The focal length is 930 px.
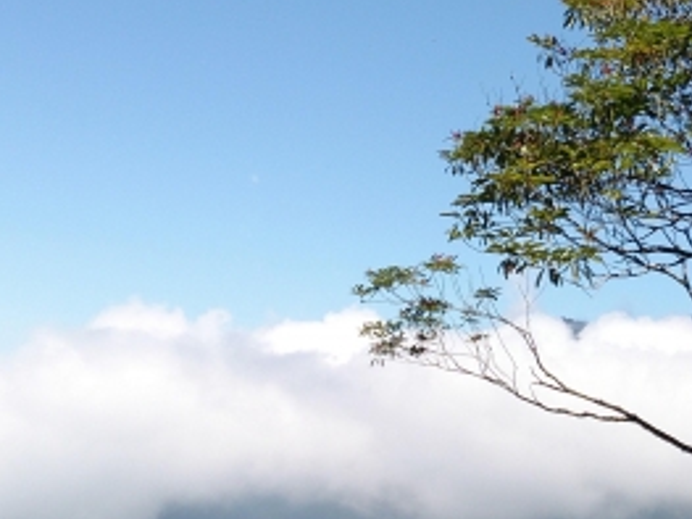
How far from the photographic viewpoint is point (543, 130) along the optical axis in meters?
10.5

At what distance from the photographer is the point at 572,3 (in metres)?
11.3

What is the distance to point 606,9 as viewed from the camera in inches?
446

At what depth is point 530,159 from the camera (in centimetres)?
1019

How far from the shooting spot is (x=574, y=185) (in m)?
10.2

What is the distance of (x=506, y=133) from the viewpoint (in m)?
10.6

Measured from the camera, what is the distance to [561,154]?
10.0 metres

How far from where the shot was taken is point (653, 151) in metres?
9.65
